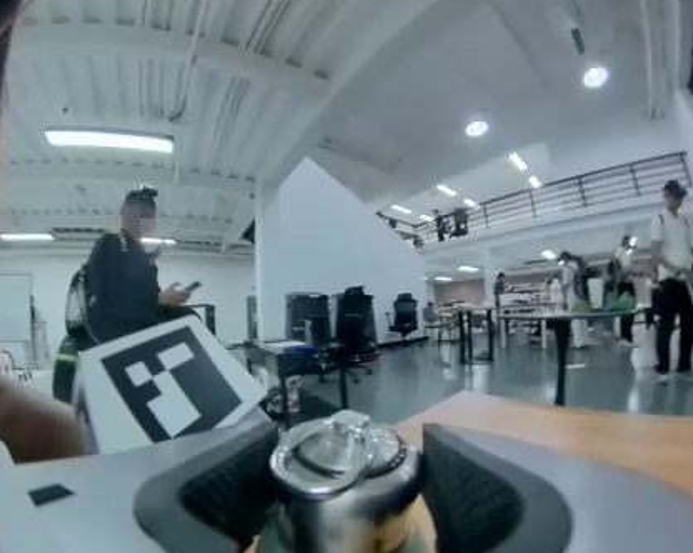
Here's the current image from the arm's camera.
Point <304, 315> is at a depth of 107.8 inches.
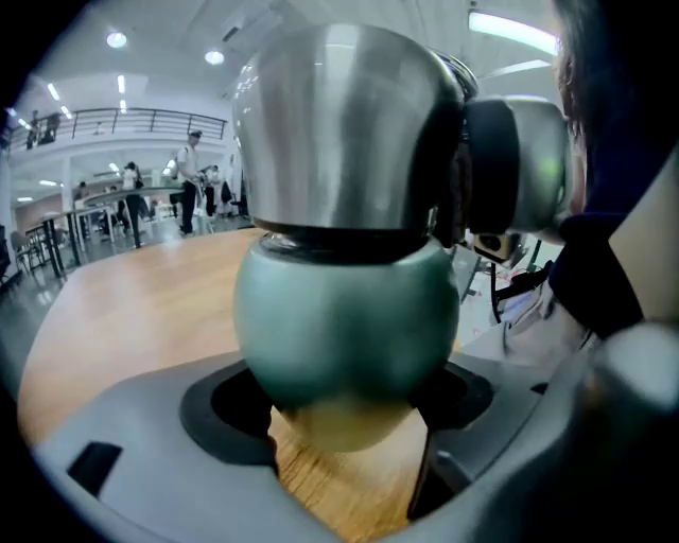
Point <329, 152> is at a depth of 1.4 inches.
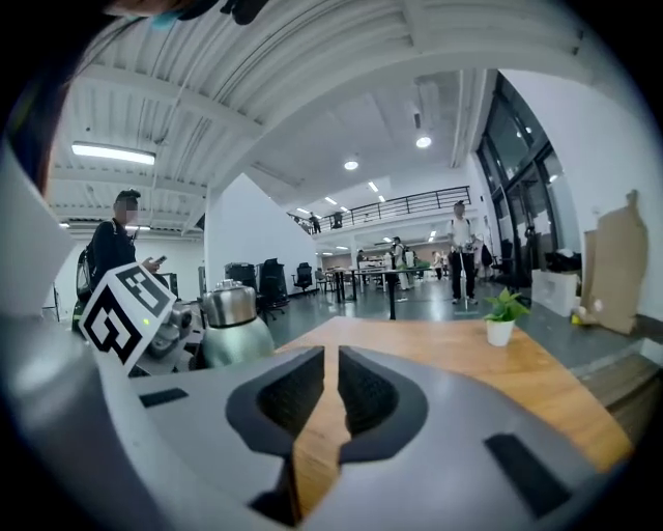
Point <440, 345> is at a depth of 18.9 inches.
